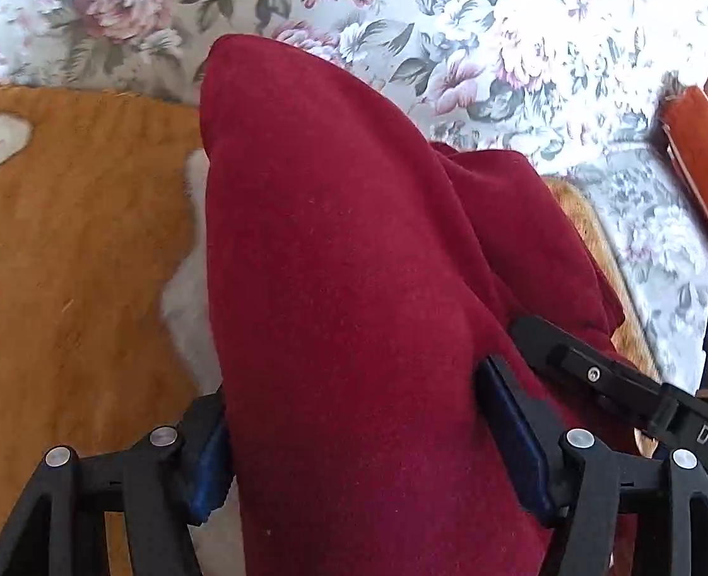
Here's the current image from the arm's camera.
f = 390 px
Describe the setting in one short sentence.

It looks like a piece of furniture with floral upholstery and a brown and cream cover spread over it.

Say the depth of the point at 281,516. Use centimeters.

7.8

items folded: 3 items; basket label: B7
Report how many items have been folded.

3 items

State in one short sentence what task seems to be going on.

A gripper seems to be handling a piece of dark red fabric, perhaps to pick it up or fold it.

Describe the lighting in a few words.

Soft, fairly bright daylight

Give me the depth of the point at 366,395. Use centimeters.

8.7

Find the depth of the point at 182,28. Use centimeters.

22.1

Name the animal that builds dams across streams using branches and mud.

Beaver

